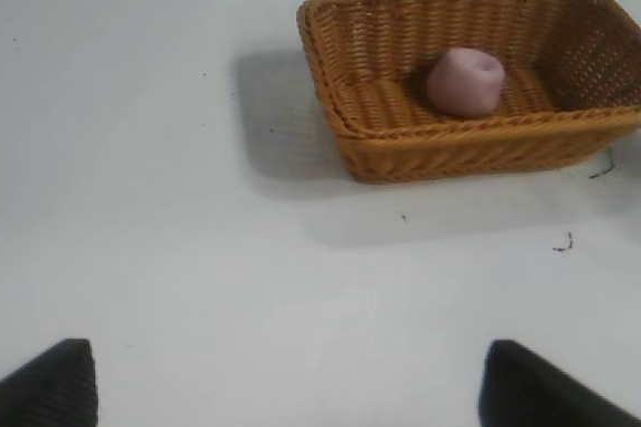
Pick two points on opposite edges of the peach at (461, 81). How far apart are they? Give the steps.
Physical span ~ 6.2 cm
Edge pixels: (428, 73), (502, 92)
Span in pixels = sqrt((502 - 428)**2 + (92 - 73)**2) = 76 px
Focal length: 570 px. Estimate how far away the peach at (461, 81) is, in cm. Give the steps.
Depth = focal length * physical span / span in pixels = 570 * 6.2 / 76 = 46.5 cm
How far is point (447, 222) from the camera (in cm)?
41.8
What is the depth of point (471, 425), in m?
0.330
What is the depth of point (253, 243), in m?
0.404
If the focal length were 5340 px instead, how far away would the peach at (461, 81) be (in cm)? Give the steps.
Depth = focal length * physical span / span in pixels = 5340 * 6.2 / 76 = 435.6 cm
